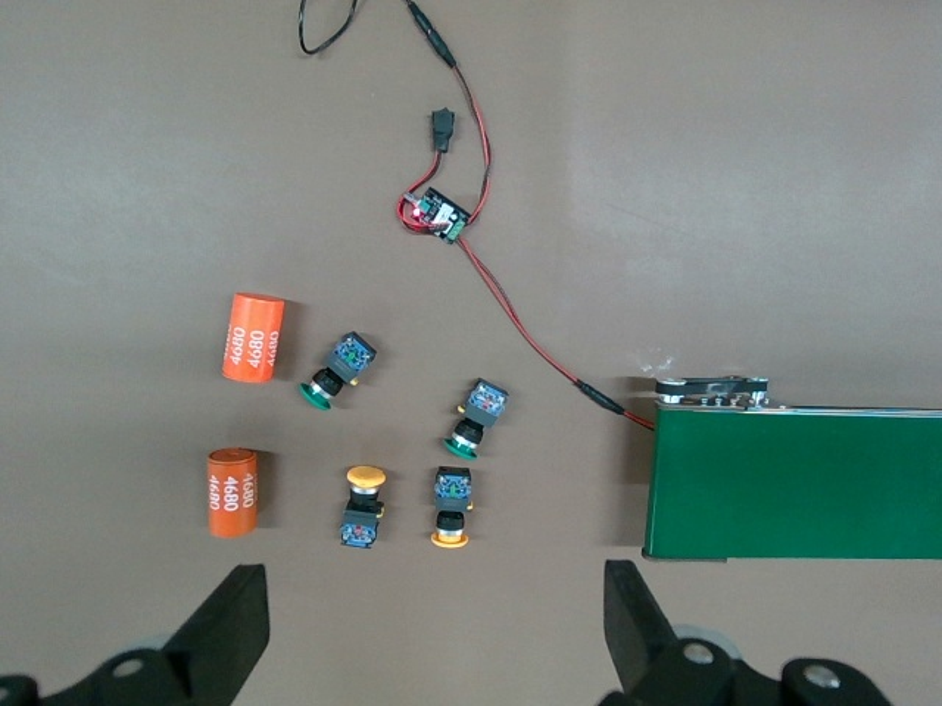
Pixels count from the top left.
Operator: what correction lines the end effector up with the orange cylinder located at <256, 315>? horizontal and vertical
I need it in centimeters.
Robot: Jog 19.5 centimetres to the left and 7.1 centimetres up.
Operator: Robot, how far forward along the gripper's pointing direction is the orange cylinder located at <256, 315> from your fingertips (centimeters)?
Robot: Approximately 37.6 centimetres.
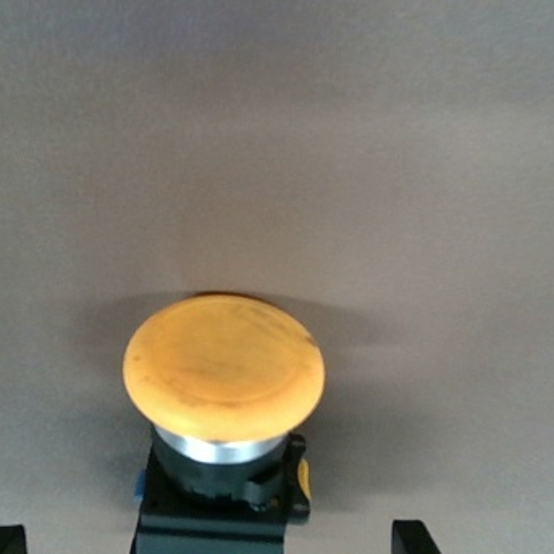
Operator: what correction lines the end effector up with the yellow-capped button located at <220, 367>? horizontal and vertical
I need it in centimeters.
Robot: Jog 0.5 centimetres to the right and 5.4 centimetres up.
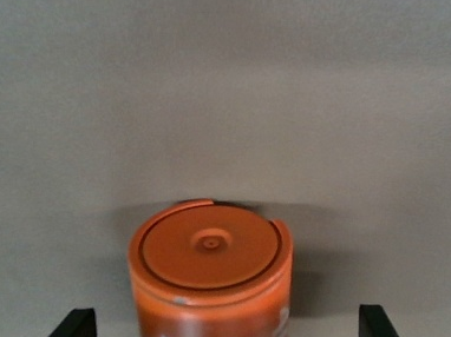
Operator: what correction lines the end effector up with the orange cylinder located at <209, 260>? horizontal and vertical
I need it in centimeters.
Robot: Jog 0.3 centimetres to the left and 3.4 centimetres up.
